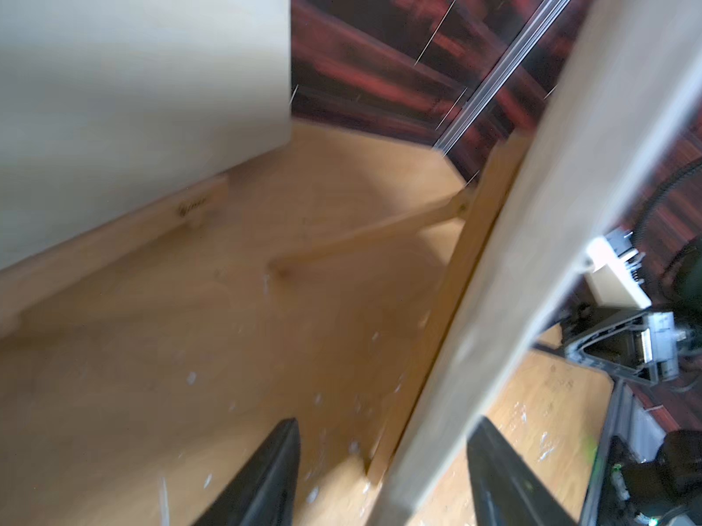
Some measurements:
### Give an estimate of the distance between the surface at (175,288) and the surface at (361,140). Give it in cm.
50.9 cm

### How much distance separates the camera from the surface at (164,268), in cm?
28.9 cm

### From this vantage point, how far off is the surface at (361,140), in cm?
66.7 cm

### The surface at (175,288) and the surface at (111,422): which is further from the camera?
the surface at (175,288)

